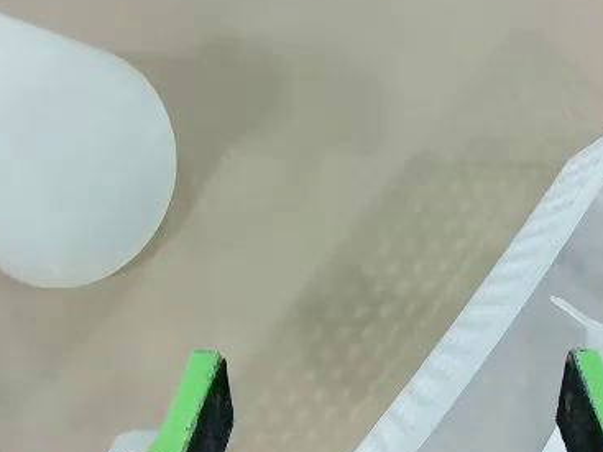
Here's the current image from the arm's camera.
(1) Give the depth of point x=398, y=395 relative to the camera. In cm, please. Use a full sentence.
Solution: Point x=398, y=395 has a depth from the camera of 26.0 centimeters.
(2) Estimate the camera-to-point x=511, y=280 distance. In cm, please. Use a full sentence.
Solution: The distance from the camera to point x=511, y=280 is 21.3 centimeters.
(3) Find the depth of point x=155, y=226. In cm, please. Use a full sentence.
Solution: Point x=155, y=226 has a depth from the camera of 25.2 centimeters.
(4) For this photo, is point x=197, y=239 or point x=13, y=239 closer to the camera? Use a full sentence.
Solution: Between point x=197, y=239 and point x=13, y=239, the one that comes first in depth is point x=13, y=239.
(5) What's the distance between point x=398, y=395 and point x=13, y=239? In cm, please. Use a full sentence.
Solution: A string stretched from point x=398, y=395 to point x=13, y=239 would measure 17.4 centimeters.
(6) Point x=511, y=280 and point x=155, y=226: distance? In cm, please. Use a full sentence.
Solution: As the crow flies, point x=511, y=280 to point x=155, y=226 is 14.8 centimeters.
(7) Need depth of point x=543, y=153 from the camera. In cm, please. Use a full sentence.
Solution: The camera is separated from point x=543, y=153 by 27.4 centimeters.
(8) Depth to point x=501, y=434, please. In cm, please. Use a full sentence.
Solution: The depth of point x=501, y=434 is 26.0 centimeters.
